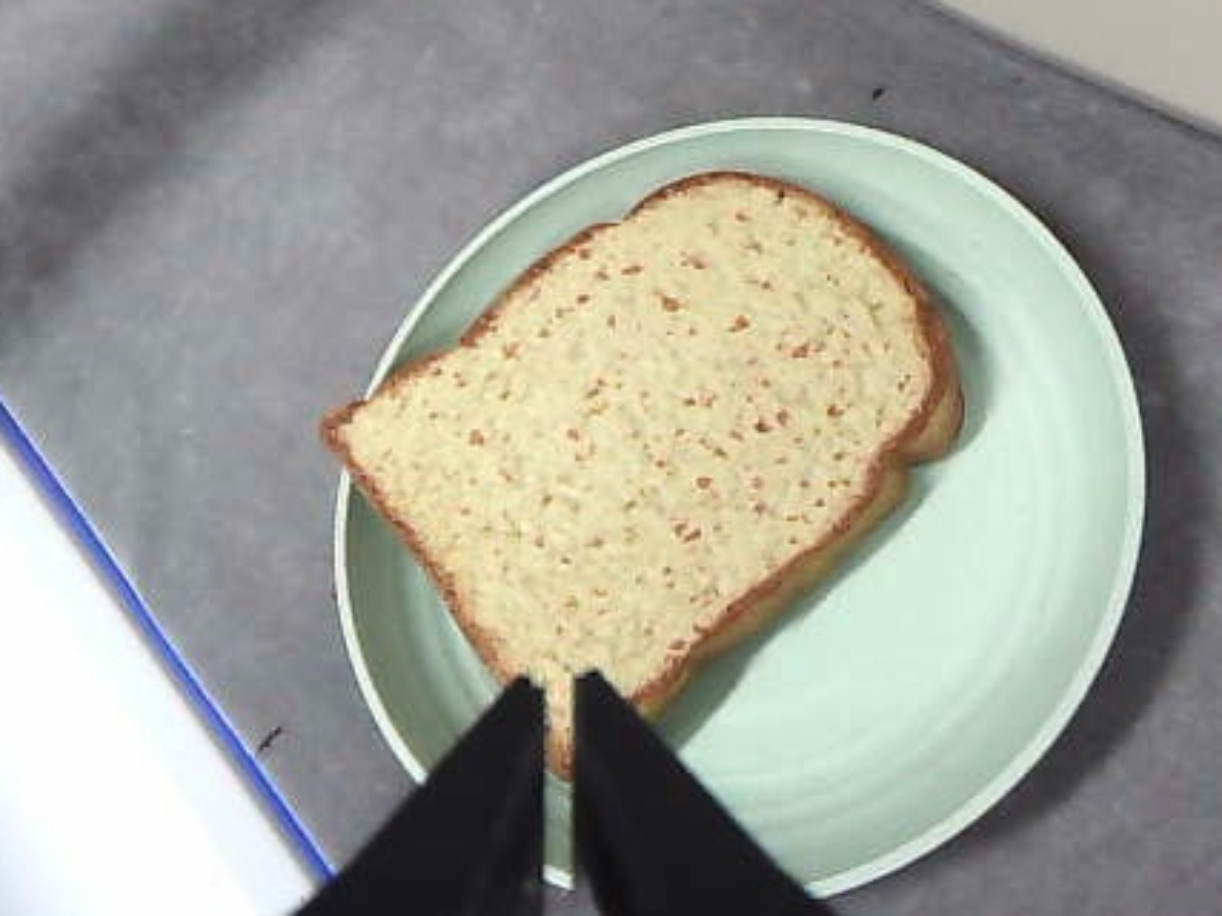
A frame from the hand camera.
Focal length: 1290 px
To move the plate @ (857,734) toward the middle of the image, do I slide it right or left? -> left
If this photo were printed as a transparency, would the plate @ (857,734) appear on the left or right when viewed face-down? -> left
